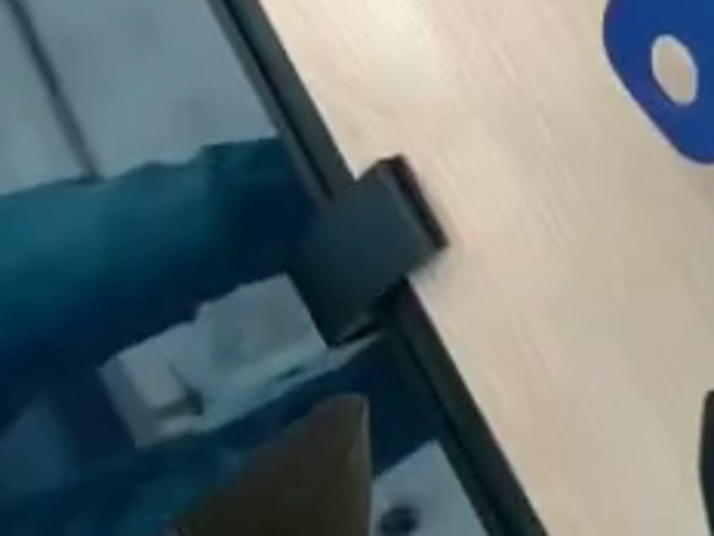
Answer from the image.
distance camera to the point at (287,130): 10.3 inches
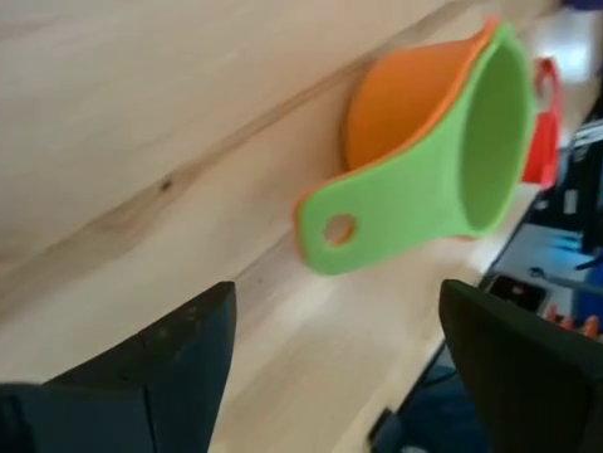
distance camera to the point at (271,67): 5.6 inches
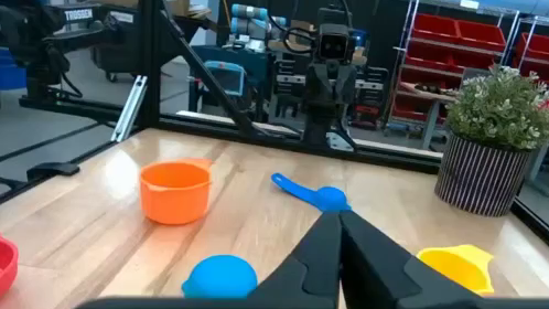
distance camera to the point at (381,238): 3.2 inches
